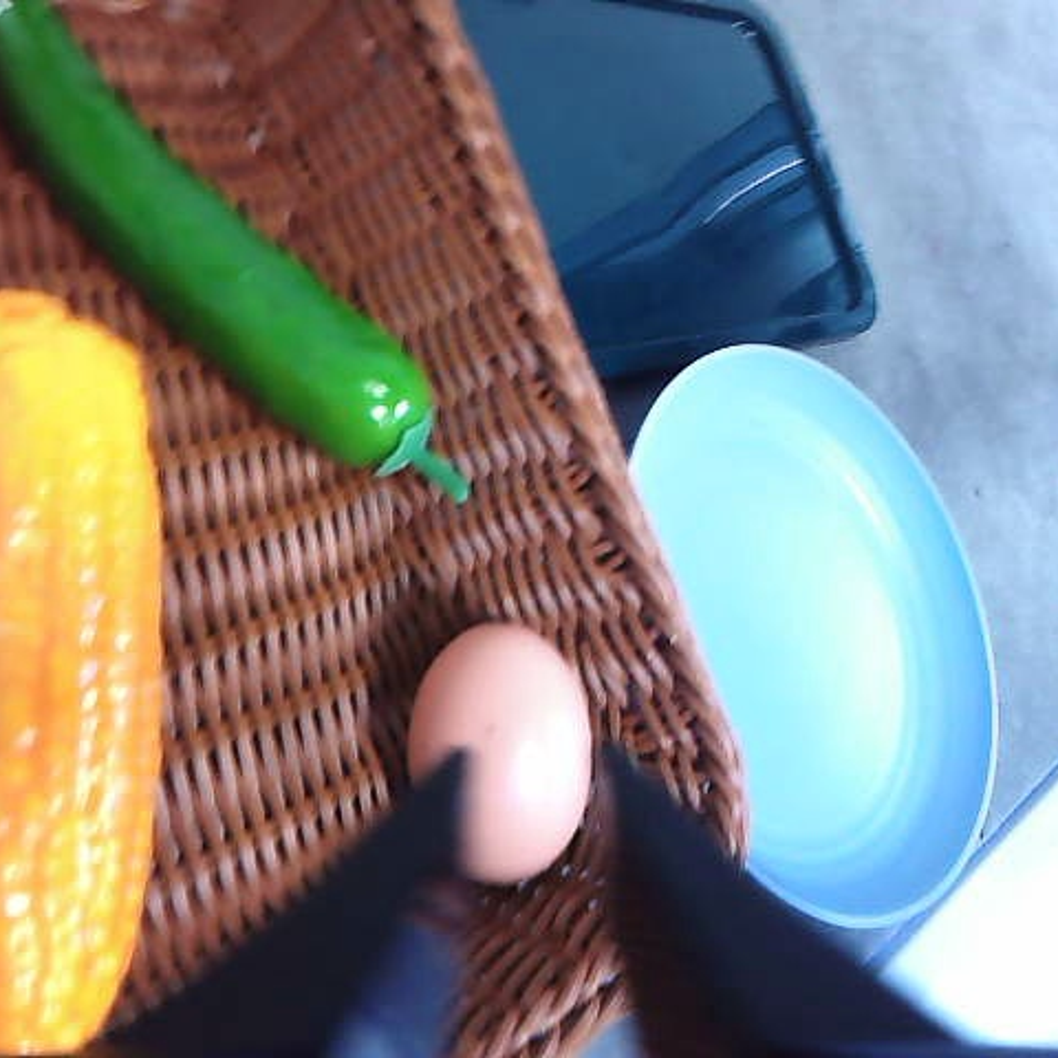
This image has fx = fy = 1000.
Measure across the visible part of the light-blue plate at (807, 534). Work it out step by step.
True size ~ 20.0 cm
Edge pixels: (750, 347), (917, 909)
Size in the image = sqrt((917 - 750)**2 + (909 - 347)**2) = 586 px
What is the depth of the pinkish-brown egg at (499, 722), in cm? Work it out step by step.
True size ~ 5.9 cm
Edge pixels: (499, 624), (499, 882)
Size in the image = 882 - 624 = 258 px
Depth = focal length * true size / size in the image = 1000 * 5.9 / 258 = 22.9 cm
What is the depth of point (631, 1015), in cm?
9.9
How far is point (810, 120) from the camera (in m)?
0.479
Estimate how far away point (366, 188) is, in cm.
26.5
